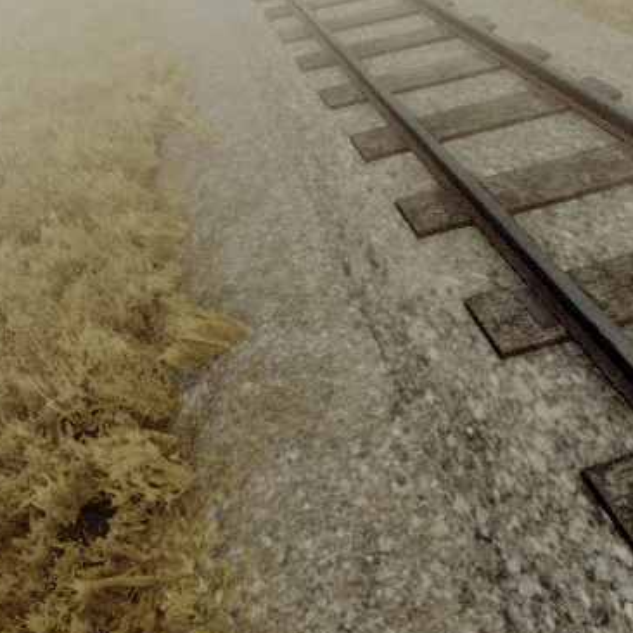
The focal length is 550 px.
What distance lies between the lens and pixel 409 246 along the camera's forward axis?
3859 mm

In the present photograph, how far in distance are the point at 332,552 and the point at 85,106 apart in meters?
7.36

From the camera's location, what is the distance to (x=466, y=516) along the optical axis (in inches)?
101

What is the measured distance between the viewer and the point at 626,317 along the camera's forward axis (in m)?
3.03

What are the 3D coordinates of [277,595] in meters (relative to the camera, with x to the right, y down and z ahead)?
(-0.17, 1.24, 2.52)

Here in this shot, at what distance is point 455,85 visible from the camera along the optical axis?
570 cm

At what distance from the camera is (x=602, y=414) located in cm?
269

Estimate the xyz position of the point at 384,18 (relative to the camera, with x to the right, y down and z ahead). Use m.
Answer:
(0.96, -4.15, 7.52)

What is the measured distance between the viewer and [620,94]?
16.2 ft

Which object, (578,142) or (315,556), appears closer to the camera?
(315,556)

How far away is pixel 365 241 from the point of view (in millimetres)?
4056

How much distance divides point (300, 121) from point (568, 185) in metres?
2.85

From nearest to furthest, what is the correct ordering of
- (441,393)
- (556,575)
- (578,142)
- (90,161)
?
1. (556,575)
2. (441,393)
3. (578,142)
4. (90,161)

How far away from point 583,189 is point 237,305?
104 inches

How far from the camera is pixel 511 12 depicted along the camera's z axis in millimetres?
7552

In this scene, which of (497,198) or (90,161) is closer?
(497,198)

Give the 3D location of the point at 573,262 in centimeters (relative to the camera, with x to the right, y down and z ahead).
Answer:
(166, -35, 350)

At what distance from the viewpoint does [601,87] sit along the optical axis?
5.07 metres

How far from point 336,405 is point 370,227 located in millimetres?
1556

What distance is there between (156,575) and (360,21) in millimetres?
7223

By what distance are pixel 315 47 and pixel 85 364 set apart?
527 cm

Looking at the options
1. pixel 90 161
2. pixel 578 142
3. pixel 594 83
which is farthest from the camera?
pixel 90 161

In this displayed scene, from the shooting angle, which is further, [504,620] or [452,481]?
[452,481]
